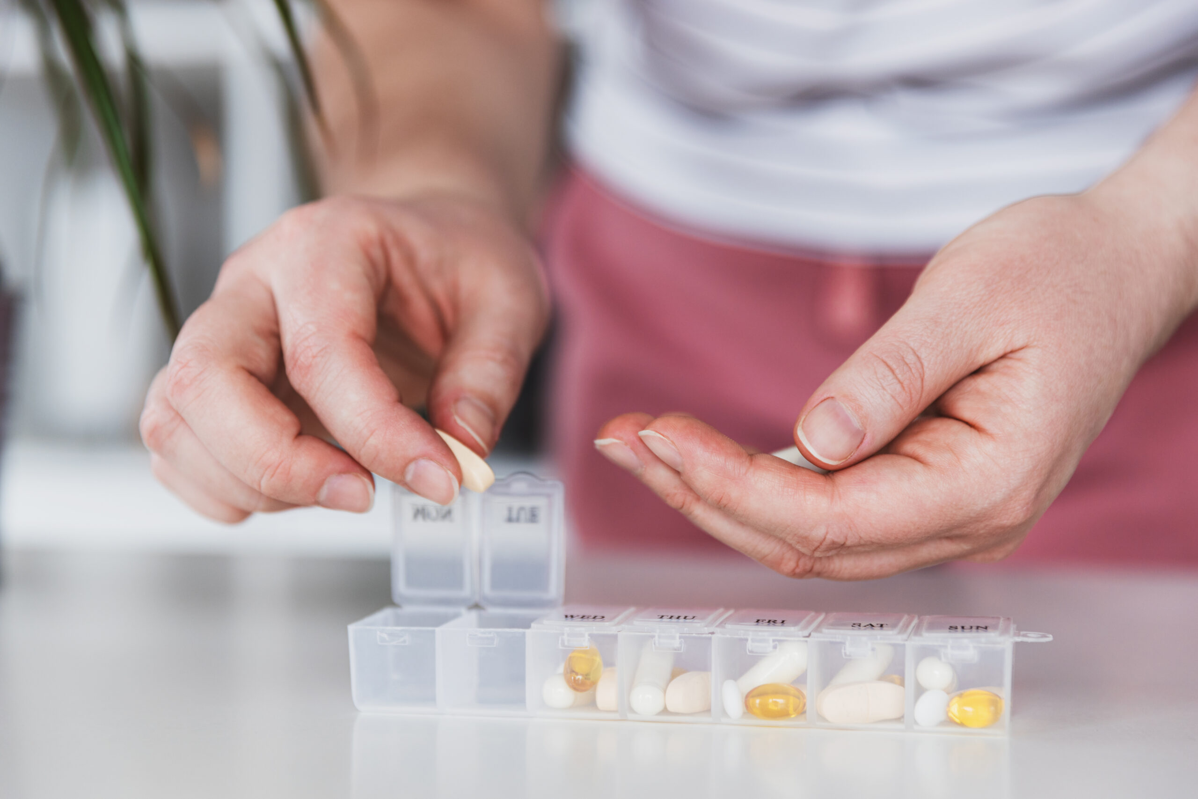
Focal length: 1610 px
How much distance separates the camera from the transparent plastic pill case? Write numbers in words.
Thirty-six centimetres.

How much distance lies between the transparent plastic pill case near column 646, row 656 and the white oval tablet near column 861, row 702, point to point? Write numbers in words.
Five centimetres.

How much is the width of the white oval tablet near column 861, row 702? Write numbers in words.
One centimetre.

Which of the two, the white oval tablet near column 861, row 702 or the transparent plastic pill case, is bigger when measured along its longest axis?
The transparent plastic pill case.

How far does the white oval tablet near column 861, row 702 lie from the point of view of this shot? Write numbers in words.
Thirty-five centimetres.

